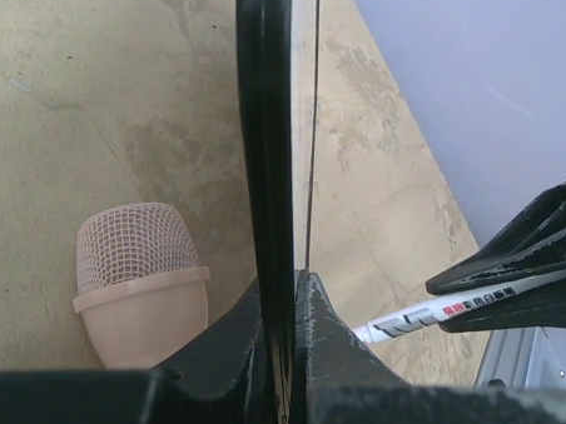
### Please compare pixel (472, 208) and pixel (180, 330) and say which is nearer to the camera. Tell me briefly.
Of pixel (472, 208) and pixel (180, 330), the camera is closer to pixel (180, 330).

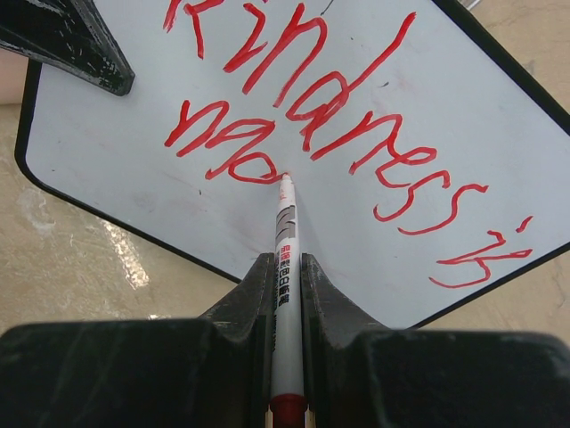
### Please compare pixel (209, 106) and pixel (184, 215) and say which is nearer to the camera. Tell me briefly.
Of pixel (209, 106) and pixel (184, 215), the camera is closer to pixel (209, 106).

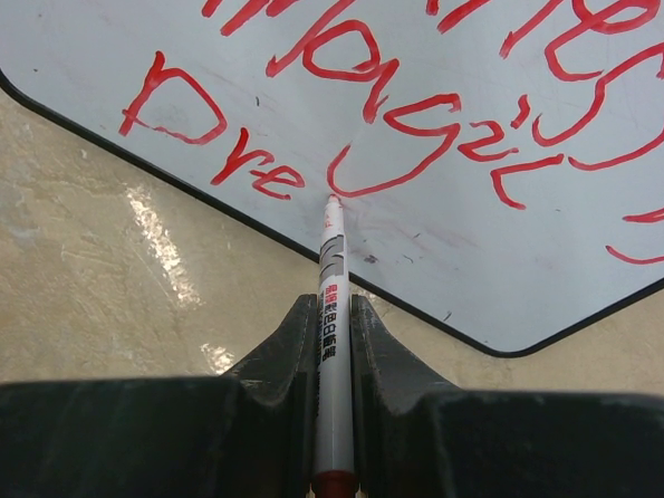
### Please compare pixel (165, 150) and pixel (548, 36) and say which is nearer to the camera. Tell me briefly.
Of pixel (165, 150) and pixel (548, 36), the camera is closer to pixel (548, 36).

